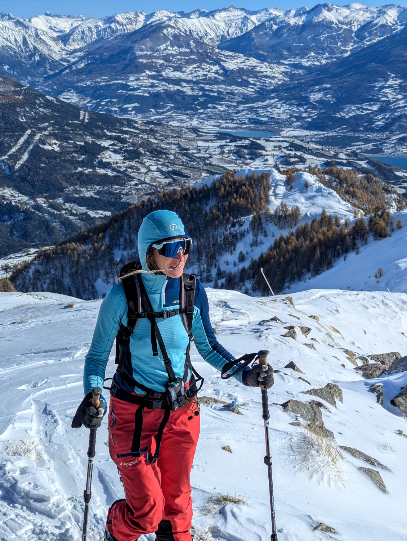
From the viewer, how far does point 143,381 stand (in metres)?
4.15

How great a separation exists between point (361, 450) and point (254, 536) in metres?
4.49

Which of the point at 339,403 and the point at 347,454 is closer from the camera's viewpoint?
the point at 347,454

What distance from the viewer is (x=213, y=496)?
18.3 ft

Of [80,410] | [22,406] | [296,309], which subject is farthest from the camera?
[296,309]

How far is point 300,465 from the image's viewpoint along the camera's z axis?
672cm

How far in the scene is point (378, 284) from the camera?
168ft

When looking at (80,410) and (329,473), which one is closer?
(80,410)

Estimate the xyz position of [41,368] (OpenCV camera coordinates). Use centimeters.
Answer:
(-441, 267, 1151)

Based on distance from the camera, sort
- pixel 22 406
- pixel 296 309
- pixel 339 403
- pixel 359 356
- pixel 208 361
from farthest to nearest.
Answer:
pixel 296 309, pixel 359 356, pixel 339 403, pixel 22 406, pixel 208 361

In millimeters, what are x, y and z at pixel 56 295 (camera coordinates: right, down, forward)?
(-15412, 2647, 44438)

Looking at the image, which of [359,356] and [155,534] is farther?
[359,356]

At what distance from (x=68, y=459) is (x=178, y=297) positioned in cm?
343

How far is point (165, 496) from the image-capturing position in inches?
162

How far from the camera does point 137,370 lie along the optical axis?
13.6ft

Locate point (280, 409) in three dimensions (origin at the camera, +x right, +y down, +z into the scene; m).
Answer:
(1.63, 2.95, 8.95)

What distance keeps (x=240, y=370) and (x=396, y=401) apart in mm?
9592

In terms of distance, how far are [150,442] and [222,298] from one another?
2411cm

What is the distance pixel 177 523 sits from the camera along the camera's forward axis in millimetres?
4027

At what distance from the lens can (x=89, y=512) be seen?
4.99m

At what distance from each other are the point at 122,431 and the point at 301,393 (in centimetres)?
756

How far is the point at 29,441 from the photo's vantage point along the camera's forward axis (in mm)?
6617

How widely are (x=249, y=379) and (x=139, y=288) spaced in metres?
1.70
